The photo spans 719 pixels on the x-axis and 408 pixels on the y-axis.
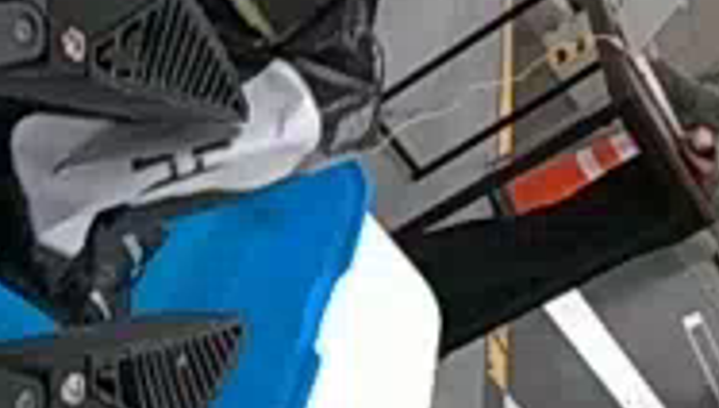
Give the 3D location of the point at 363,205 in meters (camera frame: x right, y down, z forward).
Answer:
(0.005, 0.001, 0.608)

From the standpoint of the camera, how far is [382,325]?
708mm

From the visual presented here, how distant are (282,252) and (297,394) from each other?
15.2 cm

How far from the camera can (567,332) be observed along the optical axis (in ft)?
11.792

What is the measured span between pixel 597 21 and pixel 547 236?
0.524 meters

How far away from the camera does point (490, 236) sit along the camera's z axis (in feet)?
6.619

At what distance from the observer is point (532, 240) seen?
1.970 meters

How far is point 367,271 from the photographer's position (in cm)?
73.7

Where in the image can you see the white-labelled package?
(171, 155)

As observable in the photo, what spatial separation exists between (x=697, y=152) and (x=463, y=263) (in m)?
0.619

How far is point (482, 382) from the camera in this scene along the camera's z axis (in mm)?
2693

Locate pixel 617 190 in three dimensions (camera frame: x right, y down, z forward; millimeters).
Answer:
(619, -33, 1937)

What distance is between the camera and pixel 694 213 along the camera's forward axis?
67.89 inches

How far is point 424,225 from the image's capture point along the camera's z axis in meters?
1.804
